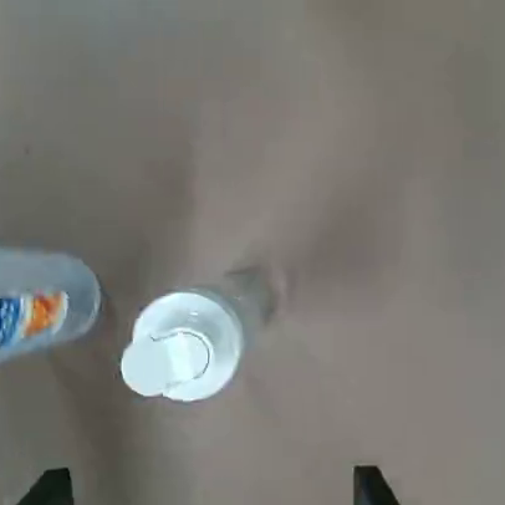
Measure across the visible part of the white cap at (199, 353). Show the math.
True size ≈ 6.1 cm
Endpoints: (135, 328), (235, 367)
Apparent size = √((235 − 135)² + (367 − 328)²) = 107 px
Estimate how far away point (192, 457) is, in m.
0.51
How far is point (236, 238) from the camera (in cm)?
48.0
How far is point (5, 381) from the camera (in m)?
0.52
